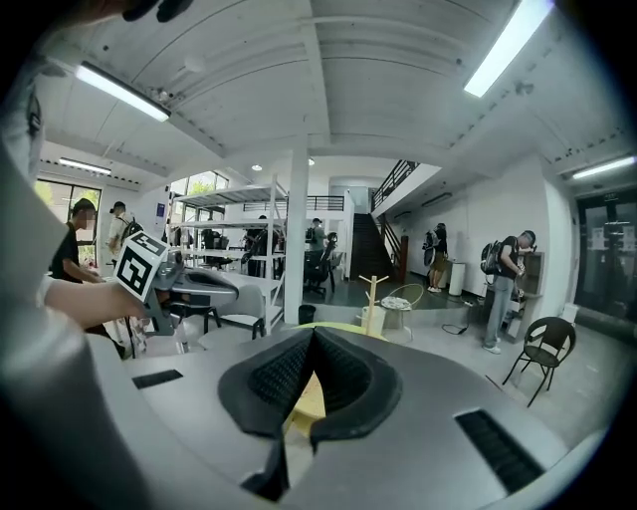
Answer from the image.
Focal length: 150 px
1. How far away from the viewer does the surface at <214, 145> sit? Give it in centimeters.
Roughly 191.1 centimeters from the viewpoint.
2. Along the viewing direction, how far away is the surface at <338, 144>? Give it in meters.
The camera is 1.935 meters from the surface at <338, 144>.
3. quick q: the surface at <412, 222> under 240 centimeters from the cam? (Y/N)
N
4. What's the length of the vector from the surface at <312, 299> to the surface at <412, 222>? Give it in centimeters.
About 486.8 centimeters.
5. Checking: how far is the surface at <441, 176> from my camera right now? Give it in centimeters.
Approximately 217.1 centimeters.
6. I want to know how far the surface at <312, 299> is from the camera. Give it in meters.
Roughly 2.388 meters from the viewpoint.
